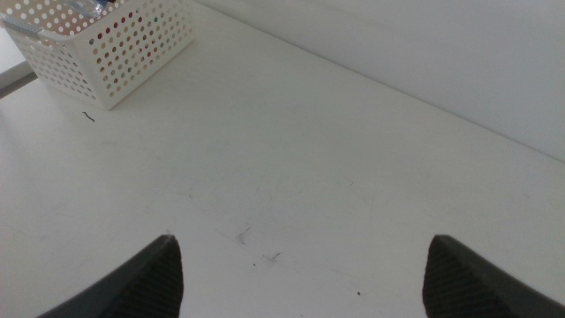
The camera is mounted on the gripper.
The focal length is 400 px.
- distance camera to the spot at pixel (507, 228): 49.8 cm
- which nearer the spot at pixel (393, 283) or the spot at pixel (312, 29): The spot at pixel (393, 283)
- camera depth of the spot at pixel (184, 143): 58.7 cm
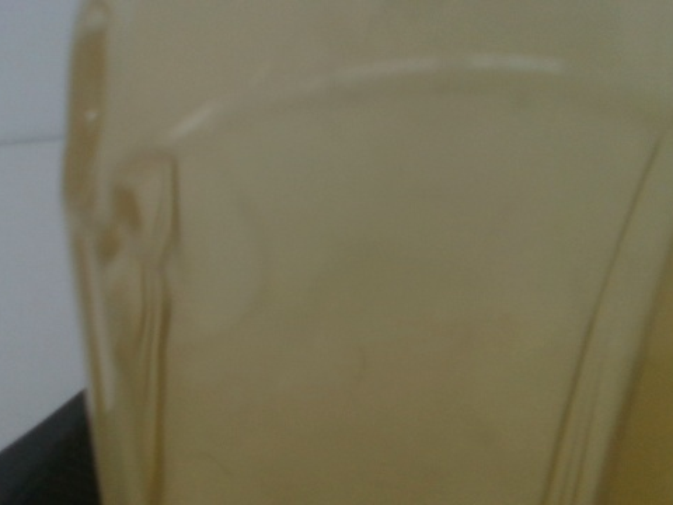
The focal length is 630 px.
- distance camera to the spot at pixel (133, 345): 20.9 cm
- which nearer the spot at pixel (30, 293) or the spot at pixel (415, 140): The spot at pixel (30, 293)
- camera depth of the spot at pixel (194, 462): 16.1 cm
